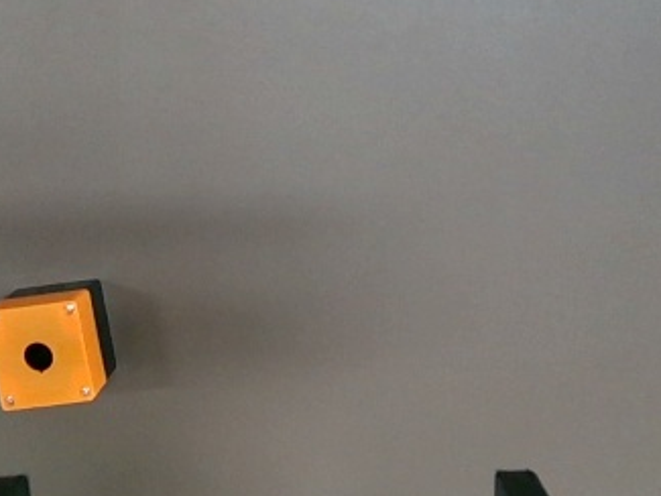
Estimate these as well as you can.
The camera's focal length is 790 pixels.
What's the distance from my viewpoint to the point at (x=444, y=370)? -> 649 millimetres
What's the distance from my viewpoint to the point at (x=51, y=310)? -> 570 millimetres
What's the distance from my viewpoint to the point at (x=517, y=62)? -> 593 millimetres
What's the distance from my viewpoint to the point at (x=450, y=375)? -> 650 millimetres
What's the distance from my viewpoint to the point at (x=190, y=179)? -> 613 millimetres
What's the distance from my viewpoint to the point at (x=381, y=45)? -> 590 millimetres
